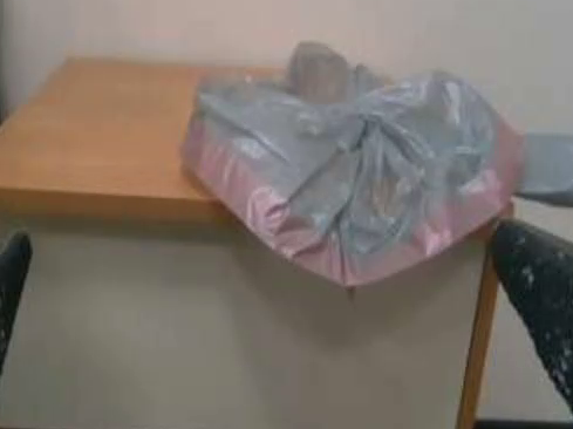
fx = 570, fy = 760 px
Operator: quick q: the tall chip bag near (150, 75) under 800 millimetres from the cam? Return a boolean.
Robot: can't see any tall chip bag
Operator: Checking: how far is the table near (99, 142) from point (40, 260)?
Robot: approximately 91 millimetres
Operator: Estimate depth: the bag near (352, 170).
Robot: approximately 395 millimetres
